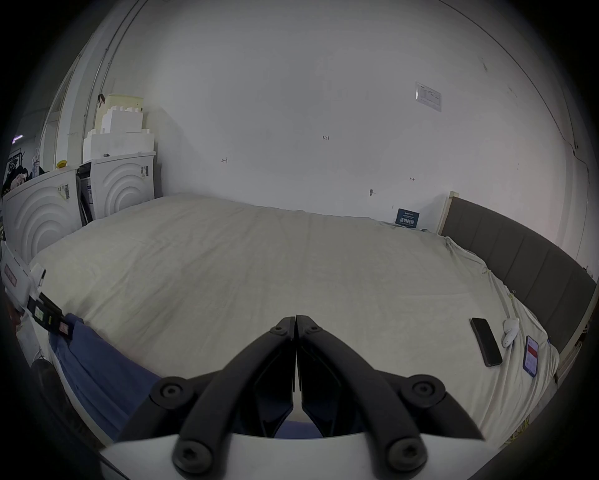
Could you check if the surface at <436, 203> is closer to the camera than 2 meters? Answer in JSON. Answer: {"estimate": true}
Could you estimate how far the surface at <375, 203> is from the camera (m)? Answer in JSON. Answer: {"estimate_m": 1.078}
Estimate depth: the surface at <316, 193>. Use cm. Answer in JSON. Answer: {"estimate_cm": 109.1}
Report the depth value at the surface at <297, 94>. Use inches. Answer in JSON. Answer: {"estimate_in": 33.4}
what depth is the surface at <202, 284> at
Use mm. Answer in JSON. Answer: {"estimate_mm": 352}
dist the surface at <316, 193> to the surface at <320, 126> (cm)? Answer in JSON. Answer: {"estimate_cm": 42.9}
